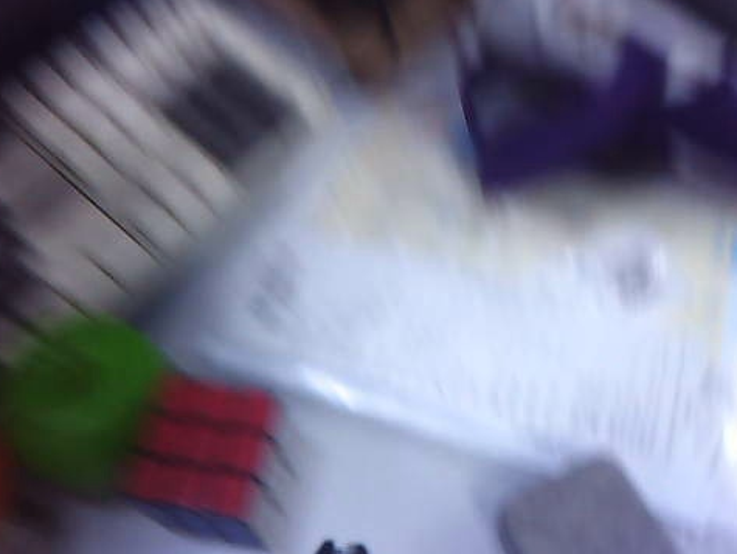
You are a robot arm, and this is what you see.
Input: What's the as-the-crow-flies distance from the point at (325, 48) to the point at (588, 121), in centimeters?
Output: 21 cm
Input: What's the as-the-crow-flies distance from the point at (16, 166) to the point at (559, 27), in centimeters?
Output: 32 cm
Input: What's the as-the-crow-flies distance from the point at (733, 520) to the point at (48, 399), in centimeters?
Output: 32 cm
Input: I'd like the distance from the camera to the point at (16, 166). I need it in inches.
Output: 16 in
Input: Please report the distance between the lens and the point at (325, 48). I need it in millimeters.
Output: 486 mm
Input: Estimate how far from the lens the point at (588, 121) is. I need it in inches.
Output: 14 in
